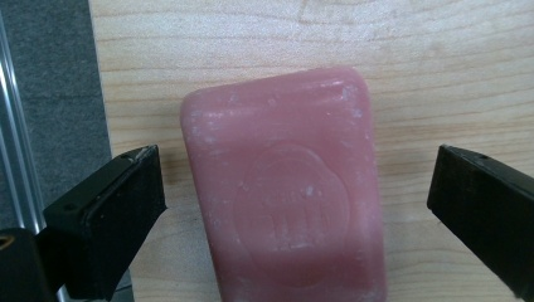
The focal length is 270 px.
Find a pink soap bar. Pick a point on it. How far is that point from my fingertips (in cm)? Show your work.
Where the fingertips would meet: pixel (291, 166), depth ≈ 11.2 cm
Pink soap bar: pixel (277, 130), depth ≈ 7.2 cm
Forward = object depth − fingertip depth = 7.2 − 11.2 = -4.0 cm
Right of the fingertips ≈ -0.8 cm
Down from the fingertips ≈ -1.2 cm
Total distance = √(forward² + right² + down²) = √((-4.0)² + (-0.8)² + (-1.2)²) = 4.3 cm
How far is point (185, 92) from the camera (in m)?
0.099
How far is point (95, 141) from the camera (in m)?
0.802
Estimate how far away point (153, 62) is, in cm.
9.7
